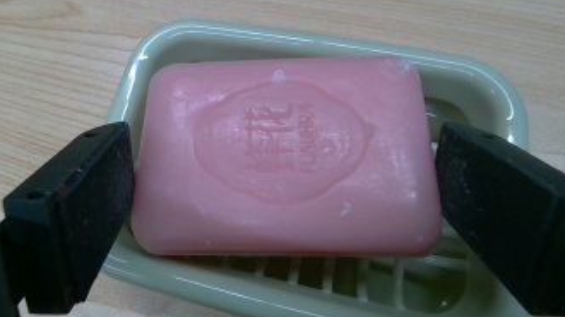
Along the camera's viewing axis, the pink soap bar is 0.093 m out.
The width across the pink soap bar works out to 0.051 m.
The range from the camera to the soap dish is 0.102 m.
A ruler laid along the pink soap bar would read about 0.073 m.
